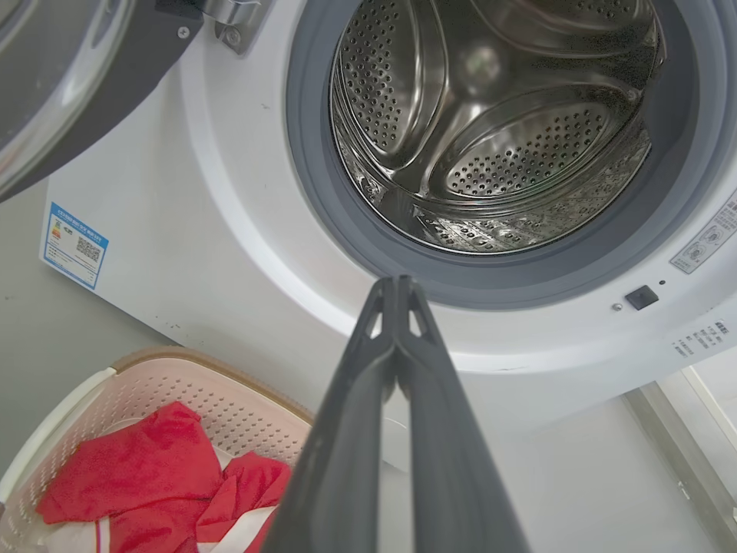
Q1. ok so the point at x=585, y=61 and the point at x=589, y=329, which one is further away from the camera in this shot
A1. The point at x=585, y=61, I'd say.

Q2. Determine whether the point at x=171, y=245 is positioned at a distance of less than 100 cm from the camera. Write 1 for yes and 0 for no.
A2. 1

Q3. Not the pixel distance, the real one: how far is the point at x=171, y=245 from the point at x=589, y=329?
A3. Close to 45.1 cm.

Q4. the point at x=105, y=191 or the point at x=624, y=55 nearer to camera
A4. The point at x=105, y=191 is in front.

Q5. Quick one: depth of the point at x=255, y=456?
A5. Around 47.7 cm.

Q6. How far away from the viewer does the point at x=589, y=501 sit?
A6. The point at x=589, y=501 sits about 90.8 cm away.

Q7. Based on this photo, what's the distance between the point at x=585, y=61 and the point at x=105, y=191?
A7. Somewhere around 67.2 cm.

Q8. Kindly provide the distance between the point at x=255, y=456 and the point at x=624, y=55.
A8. The distance is about 77.2 cm.

